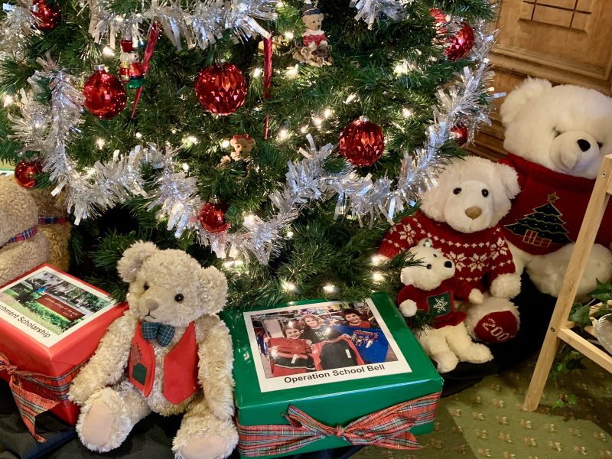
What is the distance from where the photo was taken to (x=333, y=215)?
121 centimetres

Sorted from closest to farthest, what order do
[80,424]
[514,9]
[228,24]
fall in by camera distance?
[228,24], [80,424], [514,9]

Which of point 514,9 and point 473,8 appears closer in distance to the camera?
point 473,8

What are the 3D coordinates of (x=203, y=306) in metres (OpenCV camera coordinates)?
(-0.18, 0.14, 0.96)

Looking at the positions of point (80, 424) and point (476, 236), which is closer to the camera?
point (80, 424)

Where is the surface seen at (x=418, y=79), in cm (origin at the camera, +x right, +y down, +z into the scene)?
(21, -28, 101)

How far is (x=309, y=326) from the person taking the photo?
3.55 feet

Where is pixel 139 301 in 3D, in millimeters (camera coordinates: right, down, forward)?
(-292, 127, 938)

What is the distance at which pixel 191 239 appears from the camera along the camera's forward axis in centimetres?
110

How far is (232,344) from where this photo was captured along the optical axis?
3.35ft

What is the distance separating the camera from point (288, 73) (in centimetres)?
100

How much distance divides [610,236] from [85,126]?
4.22 ft

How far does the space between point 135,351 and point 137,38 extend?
1.82 ft

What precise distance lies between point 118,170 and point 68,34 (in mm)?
249

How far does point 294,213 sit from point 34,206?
570 mm

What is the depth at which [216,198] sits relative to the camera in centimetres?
105

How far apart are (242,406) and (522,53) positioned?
5.03 feet

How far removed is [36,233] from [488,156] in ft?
5.25

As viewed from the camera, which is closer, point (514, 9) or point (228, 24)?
point (228, 24)

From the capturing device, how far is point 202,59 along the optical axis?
0.98m

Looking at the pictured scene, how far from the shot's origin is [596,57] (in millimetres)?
1622

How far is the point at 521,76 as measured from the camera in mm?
1849

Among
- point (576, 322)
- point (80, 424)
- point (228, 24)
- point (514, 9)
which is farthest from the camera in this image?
point (514, 9)
